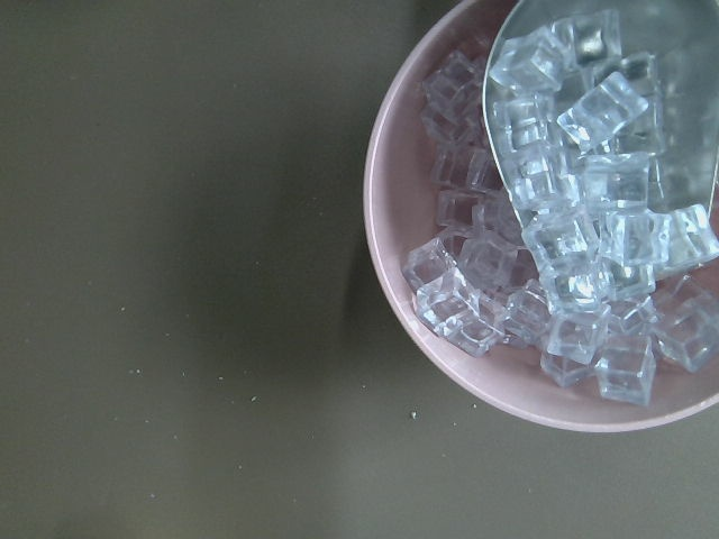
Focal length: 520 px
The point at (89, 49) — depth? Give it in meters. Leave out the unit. 0.319
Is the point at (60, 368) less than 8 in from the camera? No
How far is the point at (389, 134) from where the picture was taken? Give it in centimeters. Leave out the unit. 23.1
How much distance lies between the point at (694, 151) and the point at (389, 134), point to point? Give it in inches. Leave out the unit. 5.3
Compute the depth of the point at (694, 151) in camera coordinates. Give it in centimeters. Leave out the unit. 22.6
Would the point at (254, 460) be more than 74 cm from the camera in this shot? No
